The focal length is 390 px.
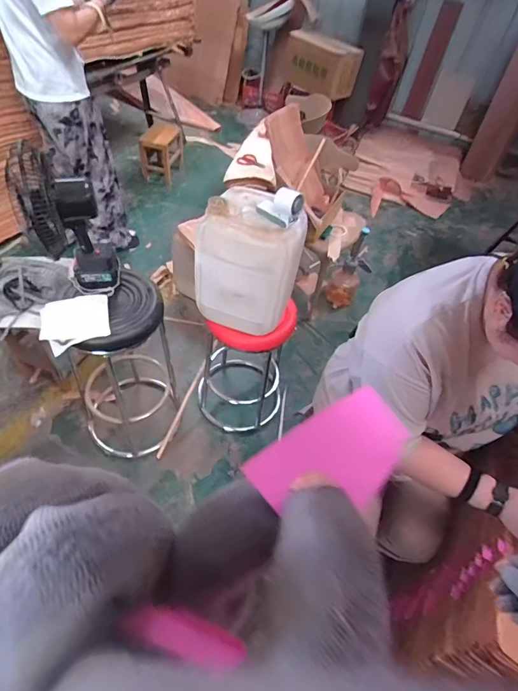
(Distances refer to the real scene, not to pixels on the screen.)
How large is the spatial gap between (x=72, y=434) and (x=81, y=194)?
1193 mm

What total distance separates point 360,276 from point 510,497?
2.047 metres

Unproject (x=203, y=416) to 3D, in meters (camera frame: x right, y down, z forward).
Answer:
(-0.271, 0.345, 1.905)

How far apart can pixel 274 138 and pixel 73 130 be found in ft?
3.405

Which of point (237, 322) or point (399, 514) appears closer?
point (399, 514)

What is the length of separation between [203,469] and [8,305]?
1.039m

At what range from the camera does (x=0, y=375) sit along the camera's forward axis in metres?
1.935

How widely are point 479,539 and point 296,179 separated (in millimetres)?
1984

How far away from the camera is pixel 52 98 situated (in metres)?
1.885

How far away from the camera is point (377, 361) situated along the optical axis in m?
0.823

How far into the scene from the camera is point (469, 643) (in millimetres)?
744

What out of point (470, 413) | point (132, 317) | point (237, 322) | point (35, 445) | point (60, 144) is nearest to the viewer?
point (470, 413)

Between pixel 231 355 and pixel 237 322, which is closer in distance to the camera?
pixel 237 322

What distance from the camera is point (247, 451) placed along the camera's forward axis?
1.796 meters

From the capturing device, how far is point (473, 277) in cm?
80.6

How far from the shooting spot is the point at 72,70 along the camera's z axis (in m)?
1.843

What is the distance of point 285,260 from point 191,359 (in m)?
1.103

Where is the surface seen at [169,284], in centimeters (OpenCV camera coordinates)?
(-59.6, -40.9, 261.0)

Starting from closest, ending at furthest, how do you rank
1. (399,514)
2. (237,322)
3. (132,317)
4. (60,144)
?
(399,514), (132,317), (237,322), (60,144)

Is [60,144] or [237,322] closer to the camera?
[237,322]

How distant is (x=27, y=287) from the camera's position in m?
1.521

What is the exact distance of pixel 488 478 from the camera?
2.587 ft

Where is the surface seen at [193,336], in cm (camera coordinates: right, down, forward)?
(-39.4, -5.5, 234.0)
